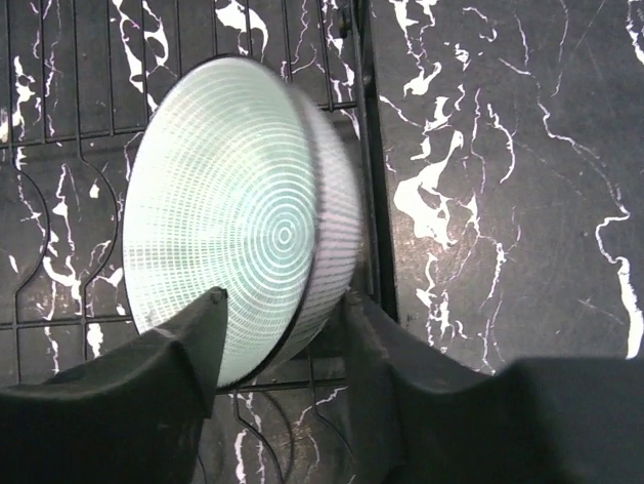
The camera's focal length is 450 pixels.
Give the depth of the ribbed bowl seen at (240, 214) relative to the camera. Its depth is about 18.5 cm.
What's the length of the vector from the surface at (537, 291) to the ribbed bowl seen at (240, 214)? Estimated: 14.8 cm.
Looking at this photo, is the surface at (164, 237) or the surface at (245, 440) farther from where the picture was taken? The surface at (245, 440) is the farther one.
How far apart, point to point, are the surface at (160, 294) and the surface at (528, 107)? It comes to 19.9 cm.
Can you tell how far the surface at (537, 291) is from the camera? Around 22.0 cm.
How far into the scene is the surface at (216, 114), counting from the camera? Looks like 17.1 cm.
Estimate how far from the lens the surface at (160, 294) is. Maybe 18.5 cm.
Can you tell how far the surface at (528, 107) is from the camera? It's 22.6 cm away.
